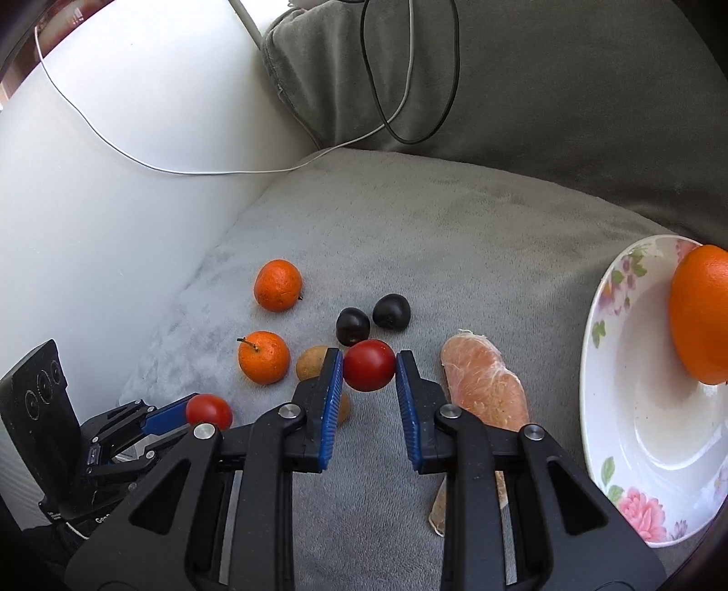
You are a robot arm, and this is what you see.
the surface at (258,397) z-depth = 17.8 centimetres
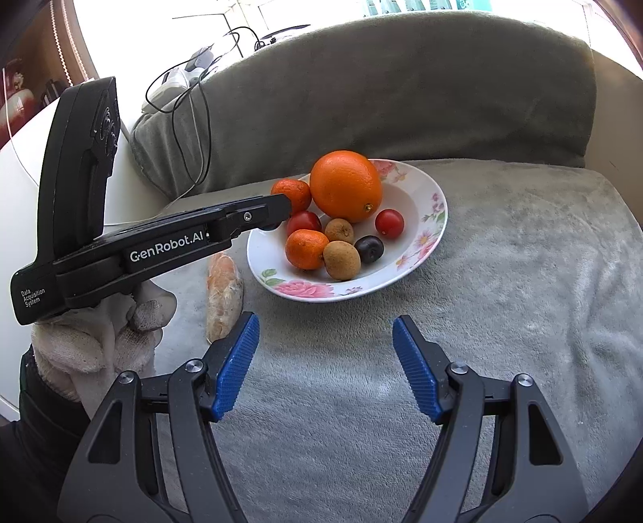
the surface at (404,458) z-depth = 9.6 centimetres
